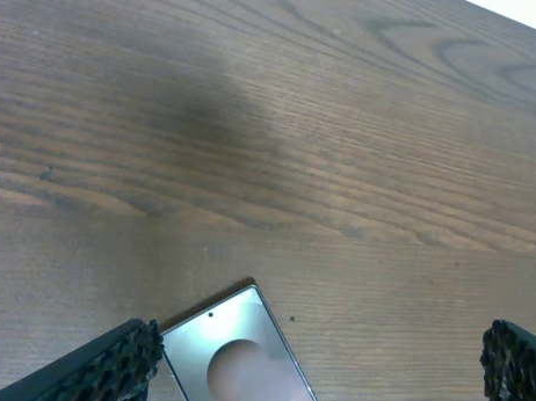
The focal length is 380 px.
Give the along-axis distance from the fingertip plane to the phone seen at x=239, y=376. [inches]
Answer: Around 4.5 inches.
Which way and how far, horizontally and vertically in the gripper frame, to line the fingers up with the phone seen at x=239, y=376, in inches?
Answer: Left 2.3 inches; down 5.9 inches.
